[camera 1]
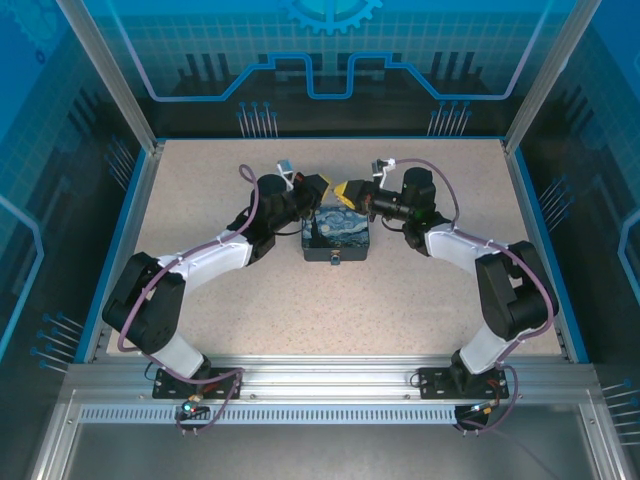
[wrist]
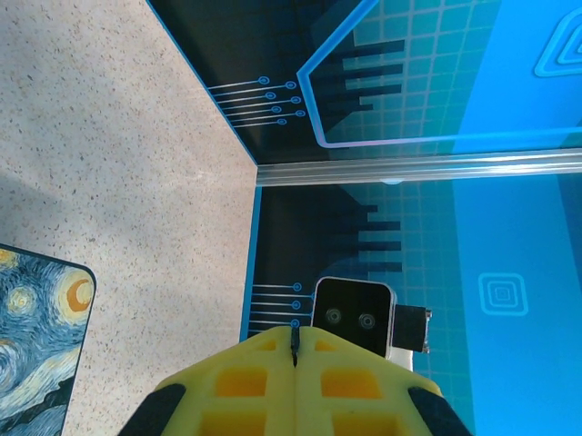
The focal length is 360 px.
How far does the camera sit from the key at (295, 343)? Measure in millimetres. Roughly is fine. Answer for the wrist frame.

80

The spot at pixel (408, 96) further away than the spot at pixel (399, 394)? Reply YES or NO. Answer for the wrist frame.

YES.

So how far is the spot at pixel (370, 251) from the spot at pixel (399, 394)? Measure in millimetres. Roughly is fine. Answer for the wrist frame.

681

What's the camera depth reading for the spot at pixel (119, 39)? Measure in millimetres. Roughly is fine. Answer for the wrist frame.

362

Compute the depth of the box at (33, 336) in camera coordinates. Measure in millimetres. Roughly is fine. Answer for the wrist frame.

186

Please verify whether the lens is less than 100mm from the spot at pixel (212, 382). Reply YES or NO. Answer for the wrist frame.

YES.

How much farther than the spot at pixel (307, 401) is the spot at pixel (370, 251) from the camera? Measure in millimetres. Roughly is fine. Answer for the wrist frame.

666

